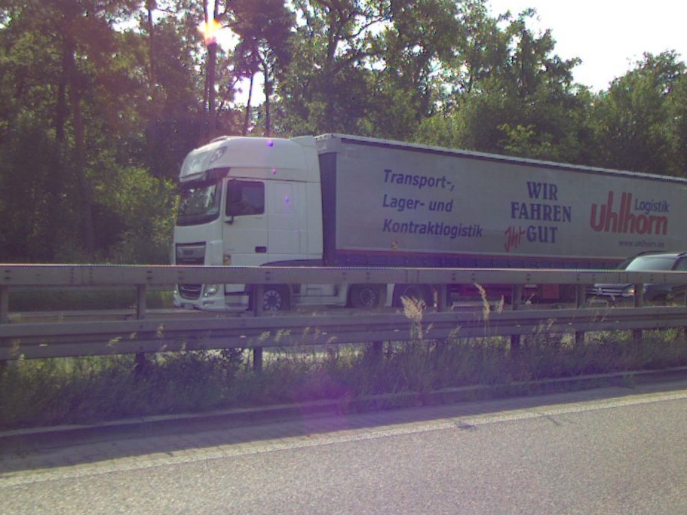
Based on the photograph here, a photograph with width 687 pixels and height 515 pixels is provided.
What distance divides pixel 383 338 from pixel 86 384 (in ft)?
12.7

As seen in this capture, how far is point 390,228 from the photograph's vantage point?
57.0 ft

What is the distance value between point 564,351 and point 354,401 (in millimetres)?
3511

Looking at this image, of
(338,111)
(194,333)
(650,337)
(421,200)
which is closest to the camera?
(194,333)

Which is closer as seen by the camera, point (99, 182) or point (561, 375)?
point (561, 375)

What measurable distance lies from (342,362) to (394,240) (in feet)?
29.2

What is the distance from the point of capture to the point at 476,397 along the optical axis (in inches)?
312

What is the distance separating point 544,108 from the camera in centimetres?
5411

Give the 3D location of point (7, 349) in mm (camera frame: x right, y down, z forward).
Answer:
(-2815, 738, 6083)

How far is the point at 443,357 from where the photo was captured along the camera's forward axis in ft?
28.4

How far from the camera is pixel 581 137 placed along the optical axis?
56320 millimetres

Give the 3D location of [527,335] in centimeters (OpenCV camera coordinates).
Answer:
(250, 103, 1030)

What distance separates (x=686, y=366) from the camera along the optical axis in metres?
10.5

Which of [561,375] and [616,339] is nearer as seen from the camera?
[561,375]

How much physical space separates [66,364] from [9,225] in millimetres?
27658

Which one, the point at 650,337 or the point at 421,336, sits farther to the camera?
the point at 650,337

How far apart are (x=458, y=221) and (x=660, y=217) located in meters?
8.30

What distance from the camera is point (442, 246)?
18138mm

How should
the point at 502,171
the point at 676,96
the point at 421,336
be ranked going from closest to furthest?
the point at 421,336 → the point at 502,171 → the point at 676,96

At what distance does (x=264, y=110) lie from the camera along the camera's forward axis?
64968mm

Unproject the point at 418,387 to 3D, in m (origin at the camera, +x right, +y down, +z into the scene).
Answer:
(0.79, 1.32, 7.88)

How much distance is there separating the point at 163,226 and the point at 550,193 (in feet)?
67.8

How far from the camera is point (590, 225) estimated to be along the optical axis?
838 inches
